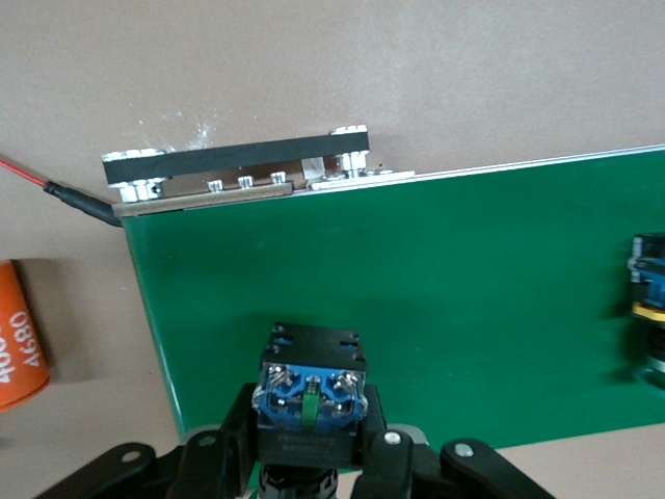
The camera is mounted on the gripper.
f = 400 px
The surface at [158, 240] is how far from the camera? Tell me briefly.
The surface at [158, 240] has a depth from the camera of 7.2 inches.
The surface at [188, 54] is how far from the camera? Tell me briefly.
The surface at [188, 54] has a depth from the camera of 8.8 inches.
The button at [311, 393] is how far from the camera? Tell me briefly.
The button at [311, 393] has a depth from the camera of 5.2 inches.
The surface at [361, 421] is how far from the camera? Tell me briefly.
The surface at [361, 421] has a depth from the camera of 5.1 inches.
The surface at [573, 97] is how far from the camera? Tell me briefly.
The surface at [573, 97] has a depth from the camera of 9.6 inches.
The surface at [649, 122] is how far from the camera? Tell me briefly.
The surface at [649, 122] has a depth from the camera of 9.9 inches.
